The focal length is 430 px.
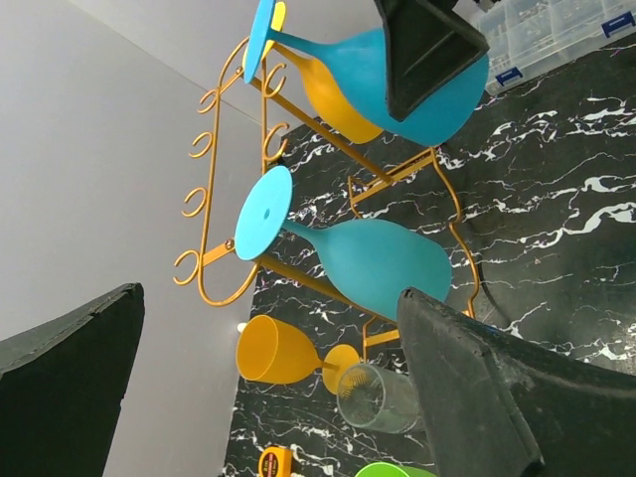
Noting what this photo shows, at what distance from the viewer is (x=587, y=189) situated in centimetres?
50.3

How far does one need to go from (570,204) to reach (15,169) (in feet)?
2.50

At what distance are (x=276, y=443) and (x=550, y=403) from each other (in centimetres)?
69.4

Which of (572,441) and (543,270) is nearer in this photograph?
(572,441)

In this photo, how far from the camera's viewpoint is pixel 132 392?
2.218ft

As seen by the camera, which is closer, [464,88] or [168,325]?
[464,88]

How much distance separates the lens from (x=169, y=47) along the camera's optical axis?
31.58 inches

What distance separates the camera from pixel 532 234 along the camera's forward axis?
0.53 m

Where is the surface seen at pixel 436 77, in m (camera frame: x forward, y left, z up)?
(0.293, -0.078, 0.107)

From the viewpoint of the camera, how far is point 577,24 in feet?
1.78

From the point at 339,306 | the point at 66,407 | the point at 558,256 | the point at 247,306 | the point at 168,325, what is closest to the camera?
the point at 66,407

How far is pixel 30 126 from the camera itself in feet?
2.12

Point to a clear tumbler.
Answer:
[377,398]

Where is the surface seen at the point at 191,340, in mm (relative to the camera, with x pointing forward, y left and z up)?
(770, 234, -188)

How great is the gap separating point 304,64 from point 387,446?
1.553ft

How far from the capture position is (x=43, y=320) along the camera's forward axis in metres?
0.61

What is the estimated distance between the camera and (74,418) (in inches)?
3.68

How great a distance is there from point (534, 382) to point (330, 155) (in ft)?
2.67
